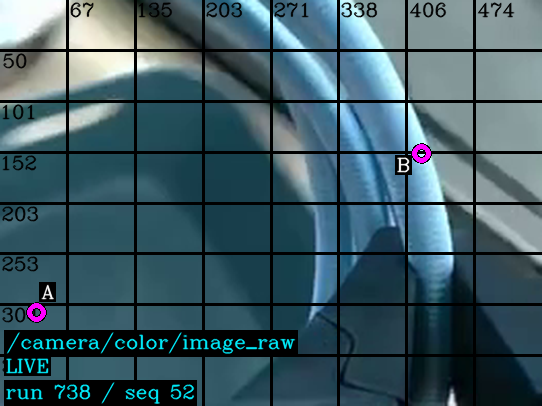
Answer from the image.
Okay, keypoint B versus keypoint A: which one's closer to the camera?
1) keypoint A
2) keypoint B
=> 2
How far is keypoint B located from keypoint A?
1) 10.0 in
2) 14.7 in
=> 1
